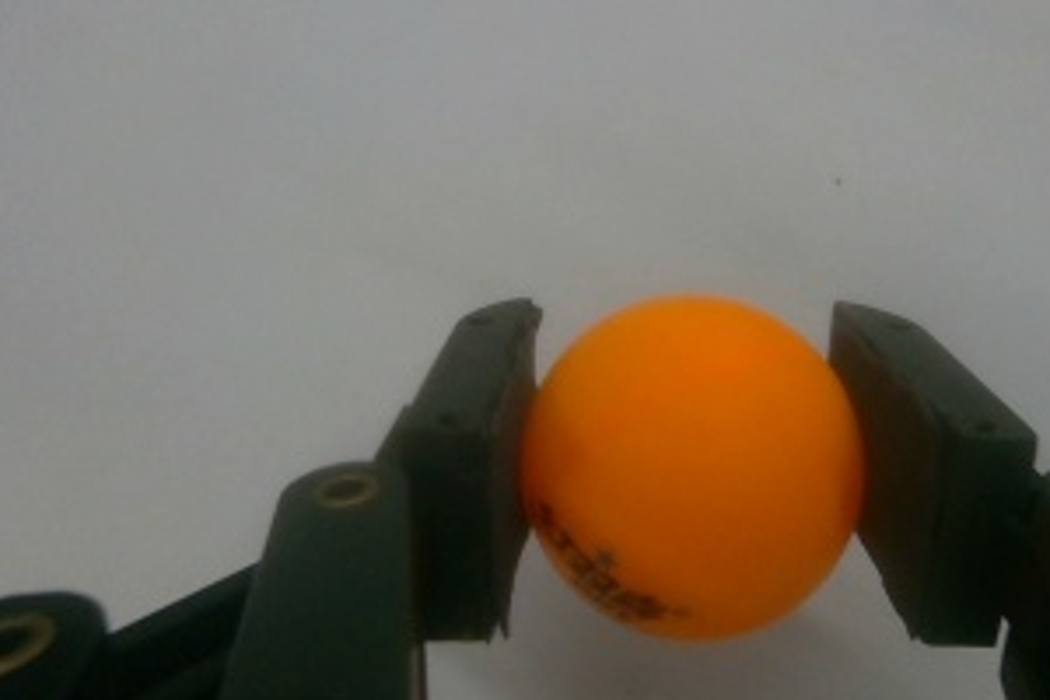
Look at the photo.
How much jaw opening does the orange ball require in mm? 36
